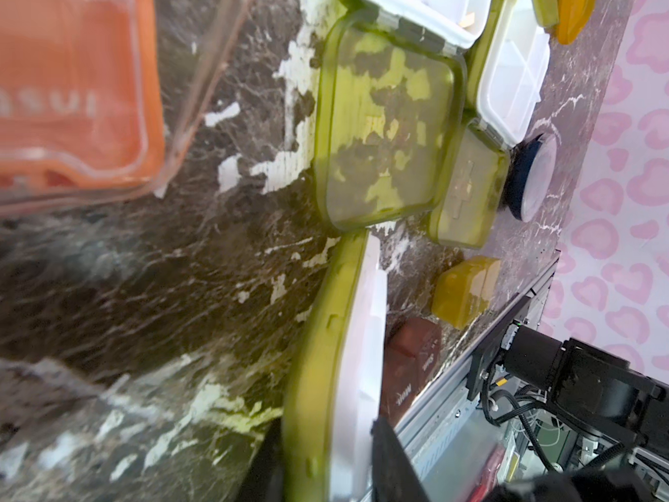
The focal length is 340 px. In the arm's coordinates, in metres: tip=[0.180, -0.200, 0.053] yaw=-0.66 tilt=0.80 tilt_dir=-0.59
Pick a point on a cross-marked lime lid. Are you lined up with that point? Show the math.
Cross-marked lime lid: at (389, 106)
Going straight down, the gripper lands at: (236, 350)
Error right in the image ≈ 0.085 m
Error up in the image ≈ 0.075 m
Image right, in the arm's axes = (cos(yaw), sin(yaw)) = (cos(-0.66), sin(-0.66)) = (0.790, -0.613)
Image up, in the arm's axes = (-sin(yaw), cos(yaw)) = (0.613, 0.790)
Move = error right × image right + error up × image up = 0.085 × (0.790, -0.613) + 0.075 × (0.613, 0.790) = (0.113, 0.007) m
Goal = tip + move = (0.180, -0.200) + (0.113, 0.007) = (0.293, -0.193) m
Length of the move = √(0.113² + 0.007²) = 0.113 m
Lined up (within 0.02 m)? 0.113 ≥ 0.02, so no
